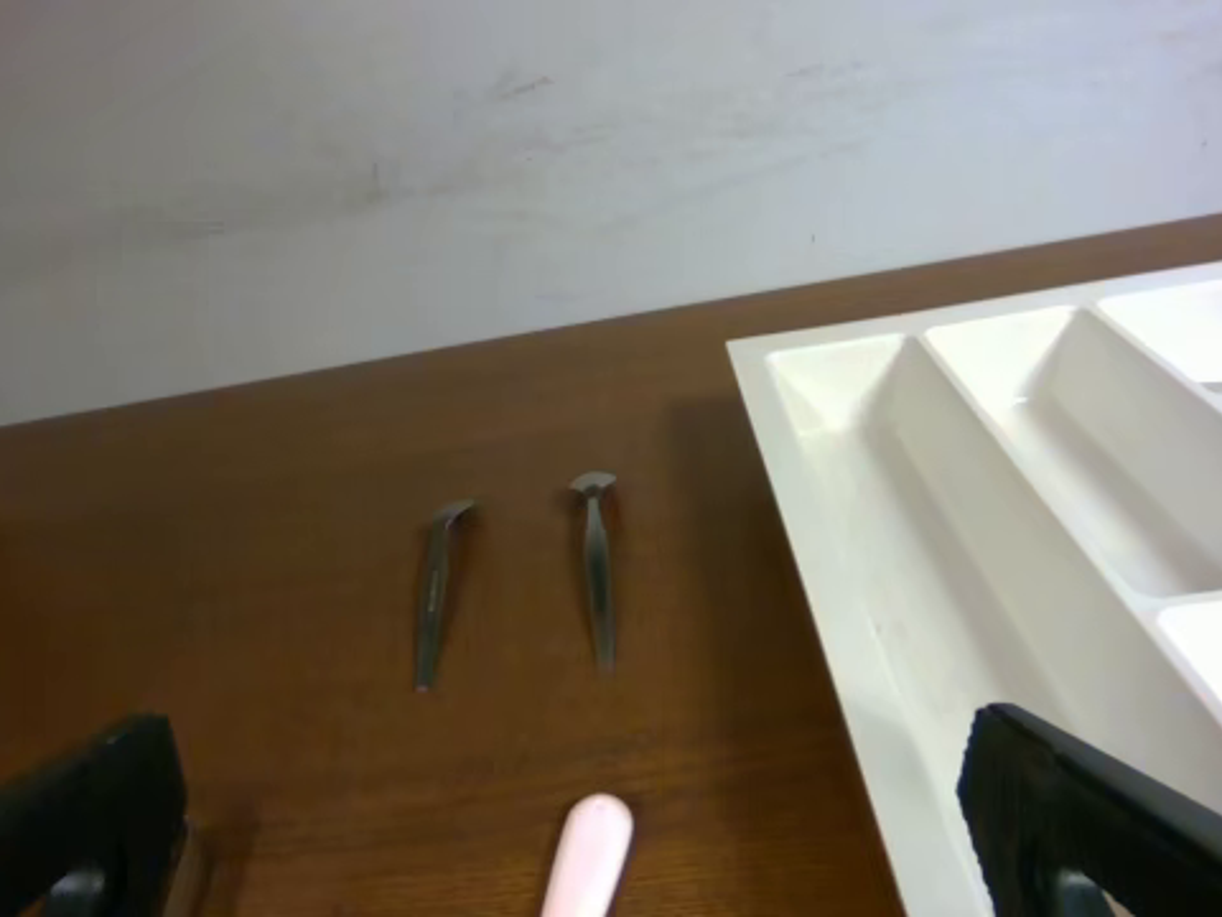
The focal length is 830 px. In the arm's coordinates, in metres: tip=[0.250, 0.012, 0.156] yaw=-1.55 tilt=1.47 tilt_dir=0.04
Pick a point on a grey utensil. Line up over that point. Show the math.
Grey utensil: at (436, 574)
Spot straight below the gripper: below the image
Offset right in the image: about -0.097 m
Offset up in the image: about 0.242 m
Image right, in the arm's axes = (cos(yaw), sin(yaw)) = (cos(-1.55), sin(-1.55)) = (0.021, -1.000)
Image up, in the arm's axes = (-sin(yaw), cos(yaw)) = (1.000, 0.021)
Move = offset right * image right + offset up * image up = -0.097 * (0.021, -1.000) + 0.242 * (1.000, 0.021) = (0.240, 0.102) m
New position = tip + move = (0.250, 0.012) + (0.240, 0.102) = (0.490, 0.114) m
Length of the move = sqrt(0.240^2 + 0.102^2) = 0.261 m
Lined up before moving (within 0.02 m)? 0.261 >= 0.02, so no
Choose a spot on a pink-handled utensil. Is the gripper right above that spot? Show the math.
Pink-handled utensil: at (594, 839)
Spot straight below the gripper: below the image
Offset right in the image: about -0.023 m
Offset up in the image: about 0.093 m
Image right, in the arm's axes = (cos(yaw), sin(yaw)) = (cos(-1.55), sin(-1.55)) = (0.021, -1.000)
Image up, in the arm's axes = (-sin(yaw), cos(yaw)) = (1.000, 0.021)
Move = offset right * image right + offset up * image up = -0.023 * (0.021, -1.000) + 0.093 * (1.000, 0.021) = (0.093, 0.025) m
New position = tip + move = (0.250, 0.012) + (0.093, 0.025) = (0.343, 0.037) m
Length of the move = sqrt(0.093^2 + 0.025^2) = 0.096 m
Lined up (within 0.02 m)? 0.096 >= 0.02, so no
